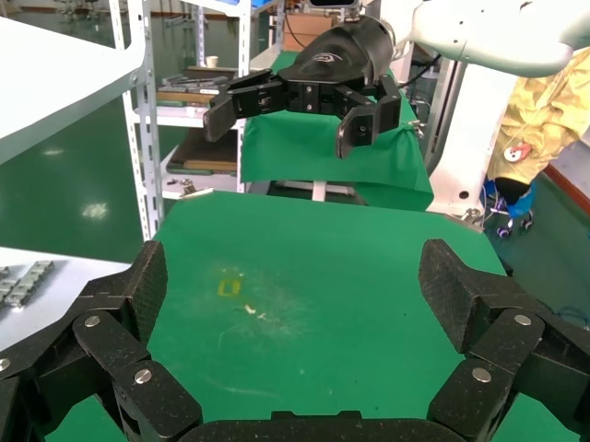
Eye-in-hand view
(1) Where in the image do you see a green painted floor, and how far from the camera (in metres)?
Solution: (56, 203), 2.1 m
